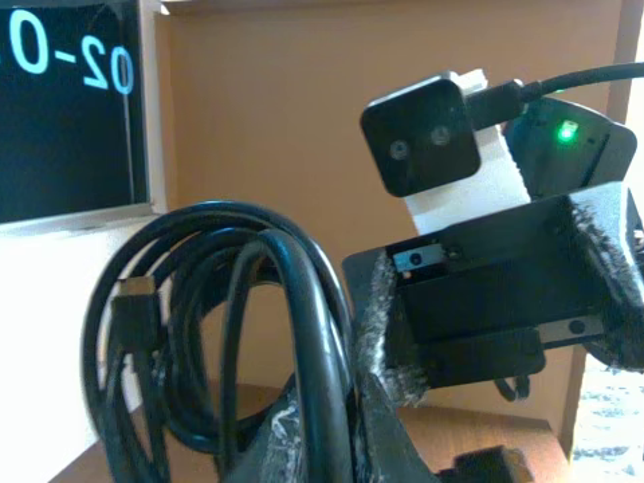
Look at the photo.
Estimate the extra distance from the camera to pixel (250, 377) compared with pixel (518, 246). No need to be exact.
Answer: 81cm
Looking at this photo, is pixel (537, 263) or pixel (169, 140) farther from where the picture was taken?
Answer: pixel (169, 140)
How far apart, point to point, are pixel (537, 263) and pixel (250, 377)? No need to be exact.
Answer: 90cm
